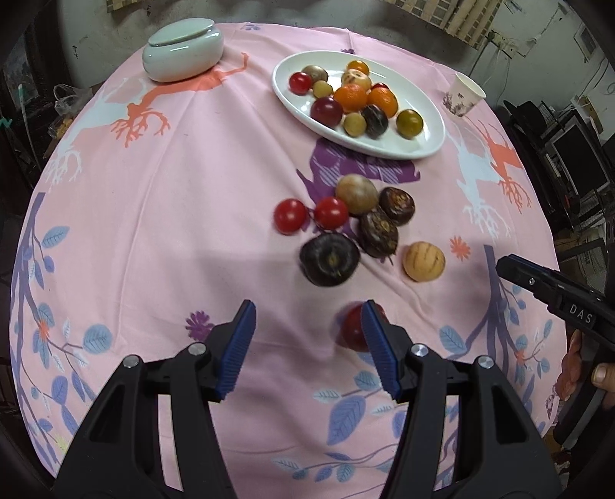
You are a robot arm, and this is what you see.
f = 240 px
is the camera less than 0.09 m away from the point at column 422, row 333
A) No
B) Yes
A
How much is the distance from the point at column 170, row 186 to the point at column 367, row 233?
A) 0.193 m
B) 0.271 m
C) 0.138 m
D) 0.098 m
A
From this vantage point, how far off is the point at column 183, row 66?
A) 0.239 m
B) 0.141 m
A
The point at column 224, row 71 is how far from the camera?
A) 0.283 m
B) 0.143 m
A
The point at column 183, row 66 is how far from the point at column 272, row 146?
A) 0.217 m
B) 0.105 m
A
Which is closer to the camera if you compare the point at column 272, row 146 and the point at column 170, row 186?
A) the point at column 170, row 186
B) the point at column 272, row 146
A
